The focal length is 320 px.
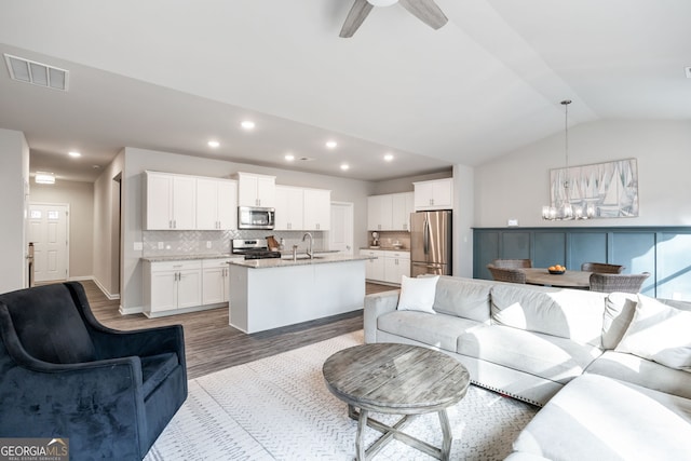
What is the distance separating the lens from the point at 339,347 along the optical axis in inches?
144

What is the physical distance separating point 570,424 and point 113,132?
566cm

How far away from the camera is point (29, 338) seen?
1766mm

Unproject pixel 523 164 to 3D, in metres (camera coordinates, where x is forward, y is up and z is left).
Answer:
(6.60, 1.34, -3.62)

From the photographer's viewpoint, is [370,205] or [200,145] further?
[370,205]

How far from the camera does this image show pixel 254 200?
6.22 meters

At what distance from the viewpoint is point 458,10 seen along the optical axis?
9.61 ft

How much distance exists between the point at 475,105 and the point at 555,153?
105 inches

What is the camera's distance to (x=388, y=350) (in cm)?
231

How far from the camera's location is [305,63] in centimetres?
329

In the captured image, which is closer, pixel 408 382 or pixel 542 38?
pixel 408 382

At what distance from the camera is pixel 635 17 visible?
109 inches

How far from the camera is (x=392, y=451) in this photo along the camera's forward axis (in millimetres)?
1918

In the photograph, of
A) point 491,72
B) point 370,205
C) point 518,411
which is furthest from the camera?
point 370,205

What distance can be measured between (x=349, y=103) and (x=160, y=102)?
7.11 feet

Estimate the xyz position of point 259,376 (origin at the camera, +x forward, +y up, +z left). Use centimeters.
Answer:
(293, -132, 78)

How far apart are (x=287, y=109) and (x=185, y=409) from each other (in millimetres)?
3263

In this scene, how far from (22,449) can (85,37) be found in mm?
2805

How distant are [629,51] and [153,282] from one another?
661cm

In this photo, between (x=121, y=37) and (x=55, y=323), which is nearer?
(x=55, y=323)

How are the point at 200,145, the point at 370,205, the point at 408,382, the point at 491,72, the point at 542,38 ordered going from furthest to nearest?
the point at 370,205 > the point at 200,145 > the point at 491,72 > the point at 542,38 > the point at 408,382

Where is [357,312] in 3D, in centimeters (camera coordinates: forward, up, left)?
(530, -134, -20)

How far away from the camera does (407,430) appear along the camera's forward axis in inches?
83.0
